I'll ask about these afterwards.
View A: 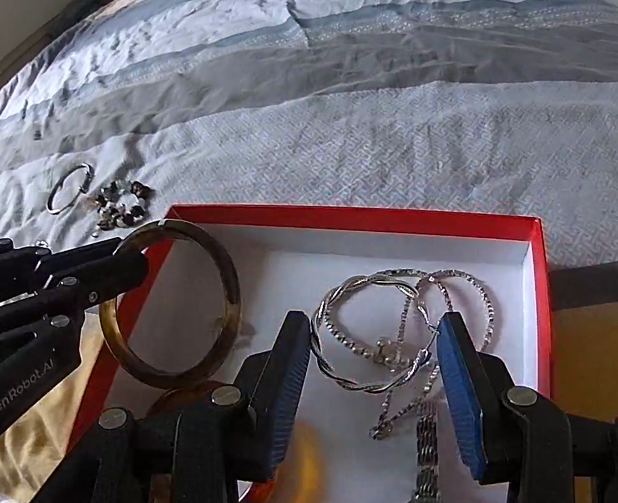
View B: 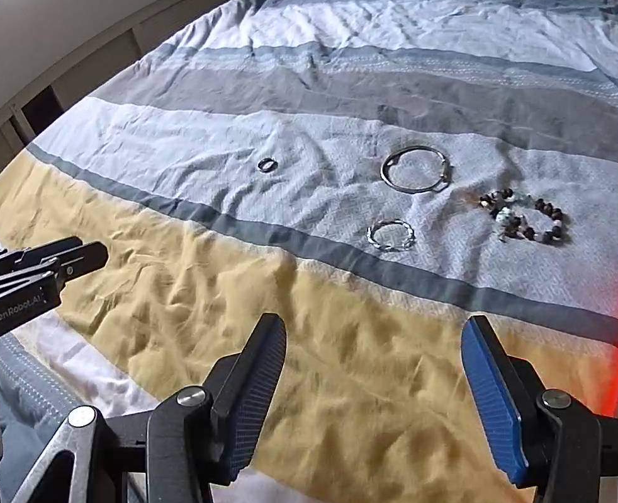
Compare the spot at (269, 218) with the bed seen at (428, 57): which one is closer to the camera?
the spot at (269, 218)
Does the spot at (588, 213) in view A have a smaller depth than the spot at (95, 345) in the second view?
yes
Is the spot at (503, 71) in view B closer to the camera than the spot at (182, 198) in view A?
no
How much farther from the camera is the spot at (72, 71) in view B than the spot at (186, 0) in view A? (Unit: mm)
428 mm
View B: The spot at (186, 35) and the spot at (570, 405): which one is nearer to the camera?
the spot at (570, 405)
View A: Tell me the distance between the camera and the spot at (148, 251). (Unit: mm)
212 mm
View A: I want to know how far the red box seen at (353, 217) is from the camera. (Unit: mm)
190 mm
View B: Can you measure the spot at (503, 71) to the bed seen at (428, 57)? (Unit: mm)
128 mm
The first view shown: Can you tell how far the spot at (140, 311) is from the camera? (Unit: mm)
207 mm
